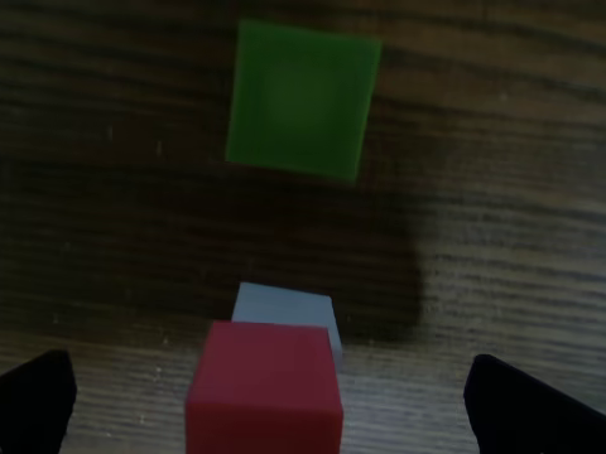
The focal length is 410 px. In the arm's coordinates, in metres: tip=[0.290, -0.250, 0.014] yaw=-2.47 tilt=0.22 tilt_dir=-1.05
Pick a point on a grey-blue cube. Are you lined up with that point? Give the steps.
Grey-blue cube: at (287, 309)
Where the gripper would land: (268, 331)
Offset right in the image ≈ 0.005 m
Offset up in the image ≈ 0.010 m
Image right, in the arm's axes = (cos(yaw), sin(yaw)) = (cos(-2.47), sin(-2.47)) = (-0.783, -0.622)
Image up, in the arm's axes = (-sin(yaw), cos(yaw)) = (0.622, -0.783)
Move = offset right · image right + offset up · image up = 0.005 · (-0.783, -0.622) + 0.010 · (0.622, -0.783) = (0.002, -0.011) m
New position = tip + move = (0.290, -0.250) + (0.002, -0.011) = (0.292, -0.261) m
Distance to move = √(0.002² + (-0.011)²) = 0.011 m
Lined up (within 0.02 m)? 0.011 < 0.02, so yes
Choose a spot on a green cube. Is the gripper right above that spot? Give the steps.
Green cube: at (303, 97)
Where the gripper would land: (268, 331)
Offset right in the image ≈ 0.006 m
Offset up in the image ≈ 0.063 m
Image right, in the arm's axes = (cos(yaw), sin(yaw)) = (cos(-2.47), sin(-2.47)) = (-0.783, -0.622)
Image up, in the arm's axes = (-sin(yaw), cos(yaw)) = (0.622, -0.783)
Move = offset right · image right + offset up · image up = 0.006 · (-0.783, -0.622) + 0.063 · (0.622, -0.783) = (0.034, -0.053) m
New position = tip + move = (0.290, -0.250) + (0.034, -0.053) = (0.324, -0.303) m
Distance to move = √(0.034² + (-0.053)²) = 0.063 m
Lined up (within 0.02 m)? 0.063 ≥ 0.02, so no
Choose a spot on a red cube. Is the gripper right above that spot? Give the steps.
Red cube: at (264, 404)
Where the gripper would land: (268, 331)
Offset right in the image ≈ 0.000 m
Offset up in the image ≈ 0.014 m (measured parallel to the ground, though from here the point appears below the landing spot)
Image right, in the arm's axes = (cos(yaw), sin(yaw)) = (cos(-2.47), sin(-2.47)) = (-0.783, -0.622)
Image up, in the arm's axes = (-sin(yaw), cos(yaw)) = (0.622, -0.783)
Move = offset right · image right + offset up · image up = 0.000 · (-0.783, -0.622) + 0.014 · (0.622, -0.783) = (0.009, -0.011) m
New position = tip + move = (0.290, -0.250) + (0.009, -0.011) = (0.299, -0.261) m
Distance to move = √(0.009² + (-0.011)²) = 0.014 m
Lined up (within 0.02 m)? 0.014 < 0.02, so yes
